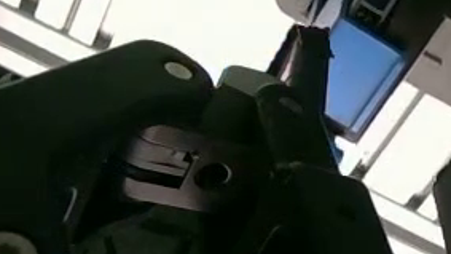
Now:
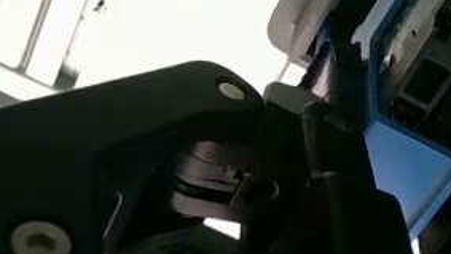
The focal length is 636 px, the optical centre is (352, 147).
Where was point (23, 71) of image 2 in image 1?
[66, 32]
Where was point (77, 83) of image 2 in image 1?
[111, 44]
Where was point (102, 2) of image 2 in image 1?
out of view
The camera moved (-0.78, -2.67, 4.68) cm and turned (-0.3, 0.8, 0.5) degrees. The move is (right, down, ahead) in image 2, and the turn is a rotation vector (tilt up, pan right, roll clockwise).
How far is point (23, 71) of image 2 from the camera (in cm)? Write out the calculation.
In image 1: (66, 32)
Lens distortion: small
With the camera's turn undone = (66, 32) rotated by (0.3, -0.8, -0.5) degrees = (54, 30)
Parallax in y = 30 − 71 = -41 px
Pixels from centre = 30 − 147 = -117 px
Depth = (focal length × move down − pixels from centre × move ahead) ÷ parallax = (636 × (-2.67) − (-117) × 4.68) ÷ (-41) = (-1698.12 − (-547.56)) ÷ (-41) = -1150.56 ÷ (-41) = 28.1 cm
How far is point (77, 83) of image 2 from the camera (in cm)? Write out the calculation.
In image 1: (111, 44)
Lens distortion: small
With the camera's turn undone = (111, 44) rotated by (0.3, -0.8, -0.5) degrees = (100, 42)
Parallax in y = 42 − 83 = -41 px
Pixels from centre = 42 − 147 = -105 px
Depth = (focal length × move down − pixels from centre × move ahead) ÷ parallax = (636 × (-2.67) − (-105) × 4.68) ÷ (-41) = (-1698.12 − (-491.4)) ÷ (-41) = -1206.72 ÷ (-41) = 29.4 cm
